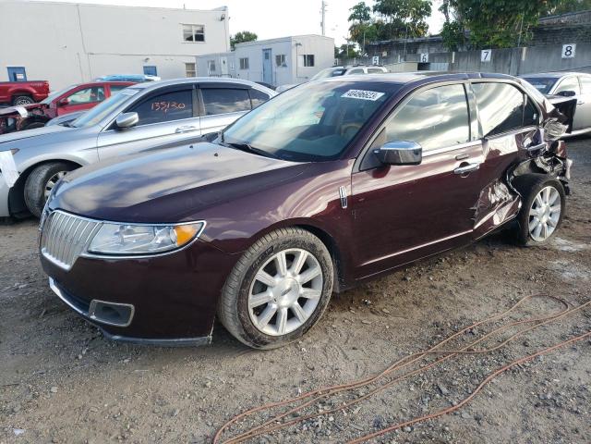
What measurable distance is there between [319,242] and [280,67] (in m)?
28.4

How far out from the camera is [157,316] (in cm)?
261

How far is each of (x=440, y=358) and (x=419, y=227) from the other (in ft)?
3.18

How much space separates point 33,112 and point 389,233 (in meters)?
10.3

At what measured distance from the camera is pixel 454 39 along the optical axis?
2650 centimetres

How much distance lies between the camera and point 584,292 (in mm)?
3770

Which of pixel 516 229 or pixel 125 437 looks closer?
pixel 125 437

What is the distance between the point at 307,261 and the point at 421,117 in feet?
4.69

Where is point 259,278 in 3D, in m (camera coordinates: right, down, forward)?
(-0.21, 0.33, 2.80)

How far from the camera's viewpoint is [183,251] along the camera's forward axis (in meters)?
2.54

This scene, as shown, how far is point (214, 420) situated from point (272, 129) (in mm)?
2198

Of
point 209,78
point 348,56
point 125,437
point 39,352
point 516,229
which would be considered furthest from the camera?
point 348,56

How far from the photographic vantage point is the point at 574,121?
988 cm

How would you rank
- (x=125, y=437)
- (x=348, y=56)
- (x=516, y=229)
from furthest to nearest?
(x=348, y=56), (x=516, y=229), (x=125, y=437)

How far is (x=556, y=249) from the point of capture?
4.63 metres

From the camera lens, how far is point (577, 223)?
17.5 ft

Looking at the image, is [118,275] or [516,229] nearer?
[118,275]

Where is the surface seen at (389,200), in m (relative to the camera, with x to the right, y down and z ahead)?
(0.63, -0.15, 3.26)

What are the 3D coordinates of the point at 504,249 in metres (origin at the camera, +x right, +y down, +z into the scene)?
(2.00, 0.26, 4.62)

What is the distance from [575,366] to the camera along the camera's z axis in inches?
112

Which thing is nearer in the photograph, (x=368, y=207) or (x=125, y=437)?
(x=125, y=437)

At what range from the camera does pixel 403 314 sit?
348cm

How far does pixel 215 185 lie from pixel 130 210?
500 mm
